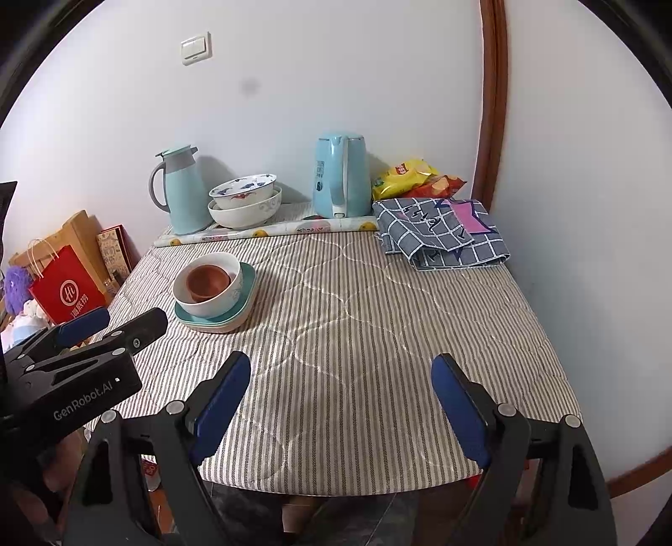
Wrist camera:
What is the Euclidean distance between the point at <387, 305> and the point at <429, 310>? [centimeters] Approximately 7 cm.
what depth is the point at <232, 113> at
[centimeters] 54 cm, roughly.
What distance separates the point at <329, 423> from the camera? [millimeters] Around 275 mm.
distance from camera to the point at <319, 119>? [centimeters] I'd say 58 cm.
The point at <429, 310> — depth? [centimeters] Close to 40 cm.
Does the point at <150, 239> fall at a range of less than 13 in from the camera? no
